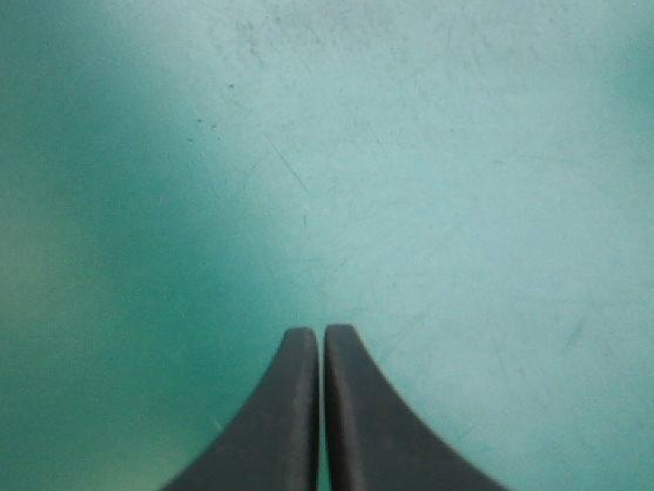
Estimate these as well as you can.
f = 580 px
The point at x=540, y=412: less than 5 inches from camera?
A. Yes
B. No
B
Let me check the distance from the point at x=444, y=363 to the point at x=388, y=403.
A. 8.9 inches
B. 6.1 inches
A
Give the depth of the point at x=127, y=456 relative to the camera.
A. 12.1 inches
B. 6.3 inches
A
